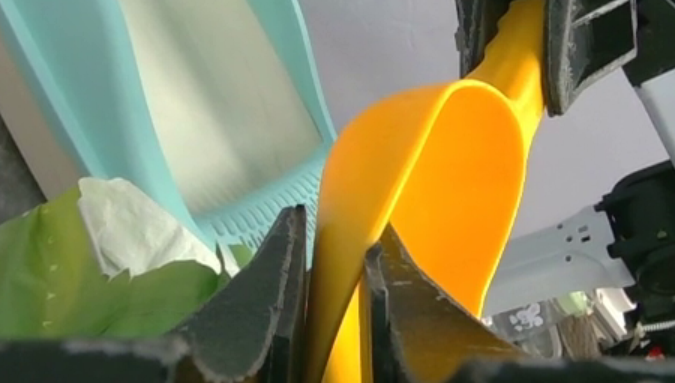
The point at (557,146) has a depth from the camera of 87.0 centimetres.
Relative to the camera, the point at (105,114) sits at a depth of 46.5 centimetres.
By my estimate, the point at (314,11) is 82.9 centimetres from the camera.
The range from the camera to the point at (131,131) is 46.7 centimetres.
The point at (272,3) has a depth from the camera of 70.6 centimetres.
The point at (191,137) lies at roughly 70.8 centimetres from the camera.
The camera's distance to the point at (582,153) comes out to 86.9 centimetres.
